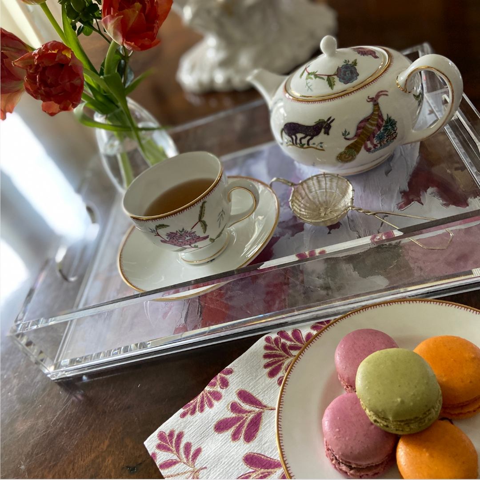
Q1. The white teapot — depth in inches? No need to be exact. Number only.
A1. 23

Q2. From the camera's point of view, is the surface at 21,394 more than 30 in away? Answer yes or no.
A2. No.

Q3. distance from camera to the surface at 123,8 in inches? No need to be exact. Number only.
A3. 22

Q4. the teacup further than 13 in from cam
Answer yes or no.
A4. Yes.

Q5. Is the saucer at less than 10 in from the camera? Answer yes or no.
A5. No.

